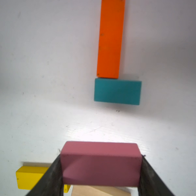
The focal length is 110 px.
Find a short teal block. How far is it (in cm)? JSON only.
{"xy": [117, 91], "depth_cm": 13.9}
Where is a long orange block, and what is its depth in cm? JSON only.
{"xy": [110, 38], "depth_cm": 13.4}
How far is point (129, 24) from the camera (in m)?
0.141
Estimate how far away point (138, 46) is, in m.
0.142
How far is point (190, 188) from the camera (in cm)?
15.5
